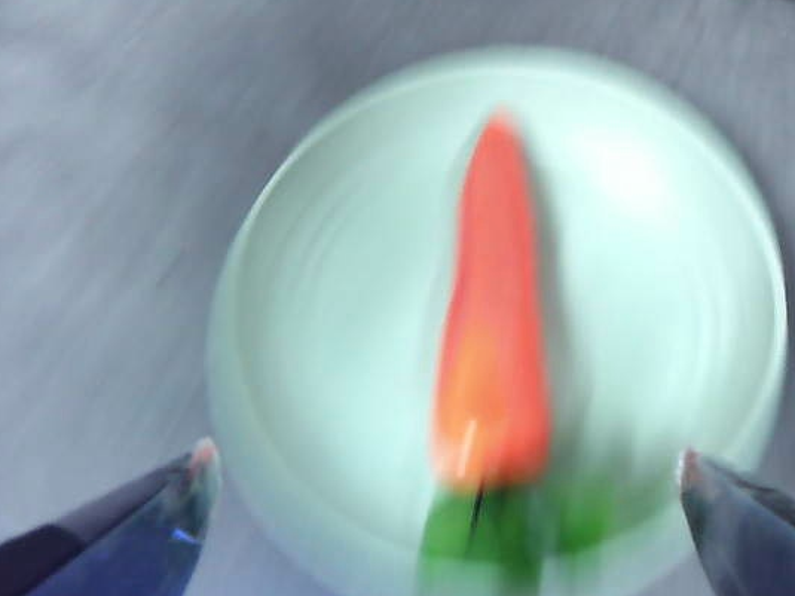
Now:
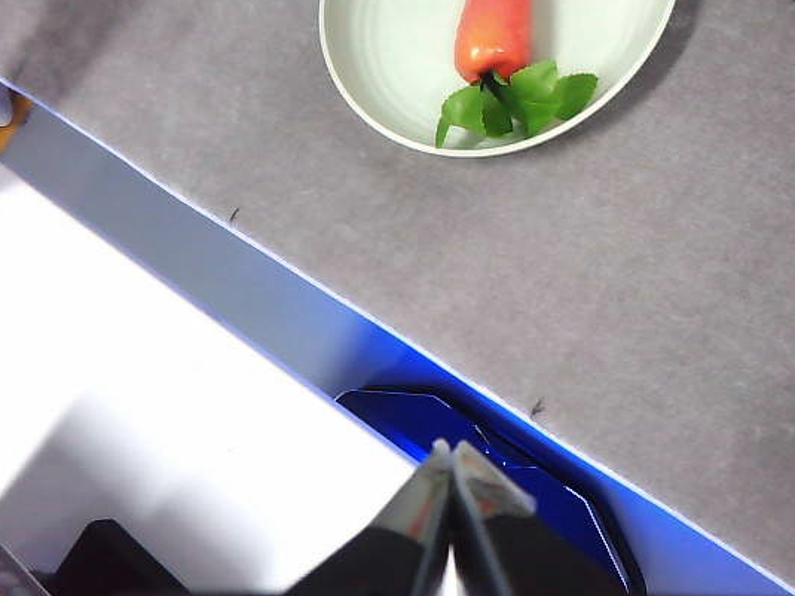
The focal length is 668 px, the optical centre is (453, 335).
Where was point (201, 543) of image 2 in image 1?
out of view
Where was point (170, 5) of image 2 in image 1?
[19, 296]
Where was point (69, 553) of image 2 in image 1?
out of view
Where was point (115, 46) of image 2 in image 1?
out of view
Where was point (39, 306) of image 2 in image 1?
out of view
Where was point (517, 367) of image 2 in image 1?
out of view
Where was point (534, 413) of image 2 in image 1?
out of view
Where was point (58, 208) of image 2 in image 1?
out of view
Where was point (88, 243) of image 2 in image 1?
out of view
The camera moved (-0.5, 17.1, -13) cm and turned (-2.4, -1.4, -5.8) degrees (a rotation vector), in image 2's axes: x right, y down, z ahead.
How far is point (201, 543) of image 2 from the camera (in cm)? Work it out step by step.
In image 1: out of view, so can't triangulate
Depth ≈ 37.7 cm
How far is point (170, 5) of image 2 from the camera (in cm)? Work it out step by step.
In image 1: (19, 296)
Lens distortion: small
With the camera's turn undone = (19, 296) rotated by (2.4, 1.4, 5.8) degrees = (47, 226)
Disparity in y = 226 - 5 = 221 px
Pixels from centre = 226 - 335 = -109 px
Depth = (focal length × move down - pixels from centre × move ahead) / disparity = (668 × 17.1 - (-109) × (-13)) / 221 = (11422.8 - 1417) / 221 = 10005.8 / 221 = 45.3 cm
